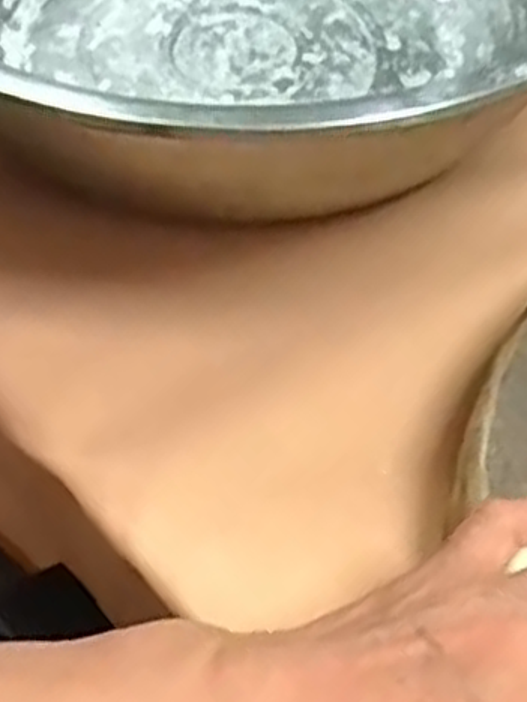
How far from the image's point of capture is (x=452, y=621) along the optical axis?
243 mm

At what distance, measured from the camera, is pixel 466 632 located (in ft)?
0.78

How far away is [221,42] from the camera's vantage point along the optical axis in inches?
19.92

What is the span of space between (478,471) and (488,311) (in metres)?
0.11

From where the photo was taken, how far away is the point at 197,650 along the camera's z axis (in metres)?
0.25

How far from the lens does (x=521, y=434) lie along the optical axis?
32.6 cm

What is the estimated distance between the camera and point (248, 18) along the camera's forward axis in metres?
0.52

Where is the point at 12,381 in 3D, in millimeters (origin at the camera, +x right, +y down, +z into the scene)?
(-92, 11, 379)

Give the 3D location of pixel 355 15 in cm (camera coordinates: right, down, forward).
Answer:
(4.6, -16.9, 52.4)

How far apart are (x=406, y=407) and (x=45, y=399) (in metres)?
0.13

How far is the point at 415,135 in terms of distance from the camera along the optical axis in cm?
36.9

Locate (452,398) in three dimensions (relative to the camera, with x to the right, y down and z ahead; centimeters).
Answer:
(7.0, 1.7, 38.2)

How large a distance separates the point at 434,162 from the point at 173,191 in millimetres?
101

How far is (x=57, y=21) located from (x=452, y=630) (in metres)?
0.38

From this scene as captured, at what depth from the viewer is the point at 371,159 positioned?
367 millimetres

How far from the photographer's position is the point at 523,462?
1.045 ft

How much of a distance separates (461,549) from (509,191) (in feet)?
0.69
